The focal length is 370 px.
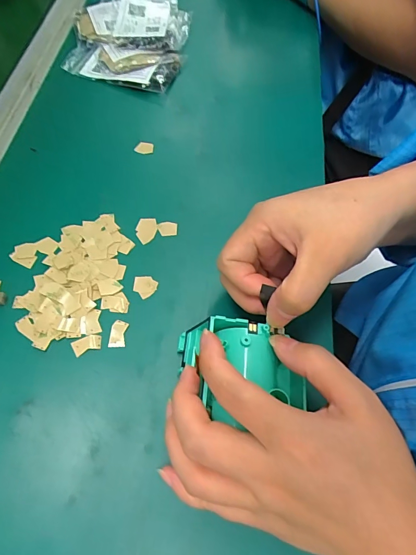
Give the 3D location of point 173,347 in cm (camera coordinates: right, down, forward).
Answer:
(-2.5, 5.1, 26.4)

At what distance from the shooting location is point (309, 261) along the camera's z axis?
0.695ft

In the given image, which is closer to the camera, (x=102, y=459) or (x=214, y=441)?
(x=214, y=441)

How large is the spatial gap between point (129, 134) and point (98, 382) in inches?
12.18

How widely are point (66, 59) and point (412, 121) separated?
0.49 m

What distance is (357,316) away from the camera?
1.263ft

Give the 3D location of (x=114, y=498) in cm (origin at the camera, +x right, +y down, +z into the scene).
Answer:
(-5.6, 13.3, 21.9)

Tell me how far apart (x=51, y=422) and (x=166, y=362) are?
0.08m

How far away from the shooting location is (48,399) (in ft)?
0.79

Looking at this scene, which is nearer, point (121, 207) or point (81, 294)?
point (81, 294)

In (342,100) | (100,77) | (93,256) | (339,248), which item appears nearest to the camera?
(339,248)

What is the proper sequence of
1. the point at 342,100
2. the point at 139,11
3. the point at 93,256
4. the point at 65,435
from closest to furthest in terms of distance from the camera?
the point at 65,435 → the point at 93,256 → the point at 139,11 → the point at 342,100

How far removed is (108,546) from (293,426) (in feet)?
0.42

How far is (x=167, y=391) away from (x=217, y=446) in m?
0.07

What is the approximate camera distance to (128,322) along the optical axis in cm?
27.2

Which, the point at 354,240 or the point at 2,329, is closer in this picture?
the point at 354,240

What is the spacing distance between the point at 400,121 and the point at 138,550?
0.61 m

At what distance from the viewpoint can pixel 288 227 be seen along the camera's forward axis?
0.742ft

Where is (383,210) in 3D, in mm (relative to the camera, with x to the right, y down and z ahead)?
(109, -41, 225)

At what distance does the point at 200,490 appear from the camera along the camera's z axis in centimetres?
18.9

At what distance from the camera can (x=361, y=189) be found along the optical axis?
0.23m

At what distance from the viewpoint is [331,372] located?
205 mm

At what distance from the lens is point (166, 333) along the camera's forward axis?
0.27 metres
